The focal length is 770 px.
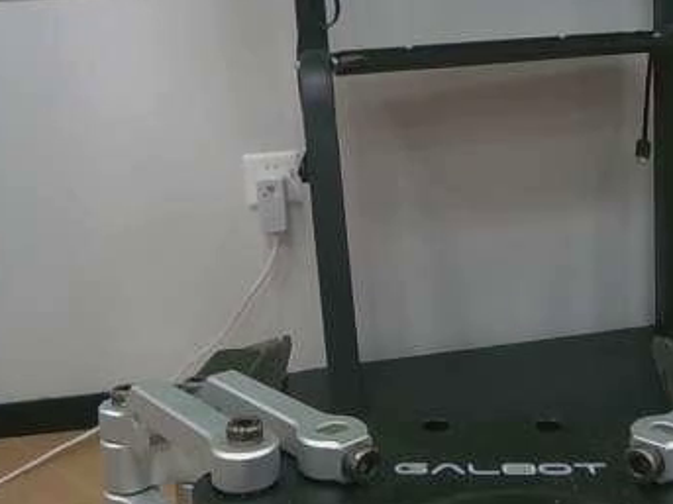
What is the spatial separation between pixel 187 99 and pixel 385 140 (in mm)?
306

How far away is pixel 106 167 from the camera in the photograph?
121.7 cm

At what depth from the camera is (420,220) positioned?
48.51 inches

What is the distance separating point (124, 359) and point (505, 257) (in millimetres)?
639

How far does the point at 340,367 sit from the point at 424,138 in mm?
416

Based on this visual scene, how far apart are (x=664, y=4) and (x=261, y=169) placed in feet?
2.12

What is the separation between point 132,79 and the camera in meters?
1.18

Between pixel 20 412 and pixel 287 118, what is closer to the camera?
pixel 287 118

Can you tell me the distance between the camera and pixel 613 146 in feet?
3.91

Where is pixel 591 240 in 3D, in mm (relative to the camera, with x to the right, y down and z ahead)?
(423, -19, 1240)

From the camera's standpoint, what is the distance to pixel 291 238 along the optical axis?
124.5cm

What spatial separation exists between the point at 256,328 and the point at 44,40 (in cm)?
54.4

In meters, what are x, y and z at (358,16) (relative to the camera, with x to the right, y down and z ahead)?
(0.032, -0.358, 1.143)

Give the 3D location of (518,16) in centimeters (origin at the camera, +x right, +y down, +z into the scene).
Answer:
(28.1, -36.4, 113.6)

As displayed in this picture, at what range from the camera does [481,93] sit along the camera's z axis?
3.833ft

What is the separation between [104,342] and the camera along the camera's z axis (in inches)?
51.45

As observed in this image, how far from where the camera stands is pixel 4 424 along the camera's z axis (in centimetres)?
134.2

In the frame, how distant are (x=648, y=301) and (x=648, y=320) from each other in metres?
0.04

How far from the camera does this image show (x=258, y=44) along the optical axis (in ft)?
3.79
